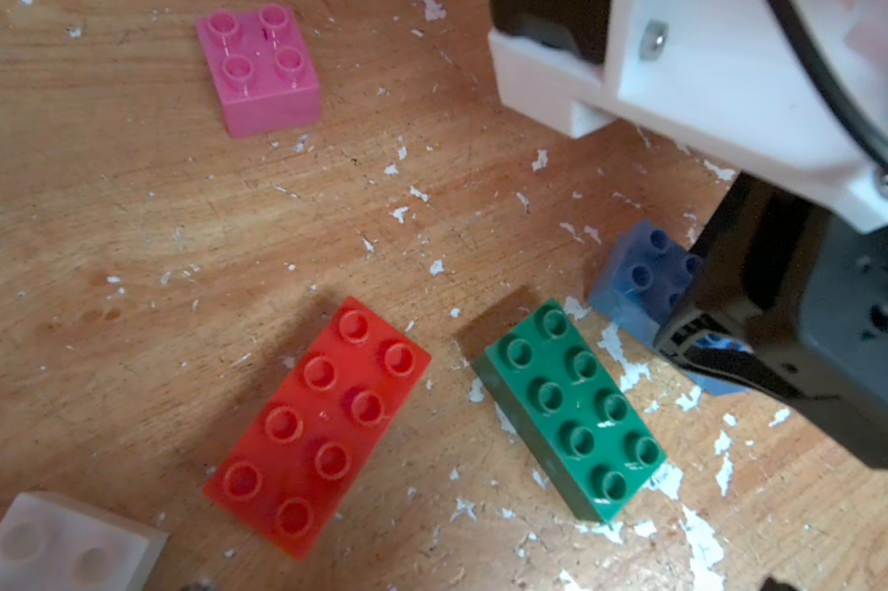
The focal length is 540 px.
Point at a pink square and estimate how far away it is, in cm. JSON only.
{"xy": [258, 72], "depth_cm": 17.9}
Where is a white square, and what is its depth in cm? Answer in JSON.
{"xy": [47, 587], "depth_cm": 12.4}
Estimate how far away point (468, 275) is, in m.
0.200
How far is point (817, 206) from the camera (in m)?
0.123
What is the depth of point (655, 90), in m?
0.112
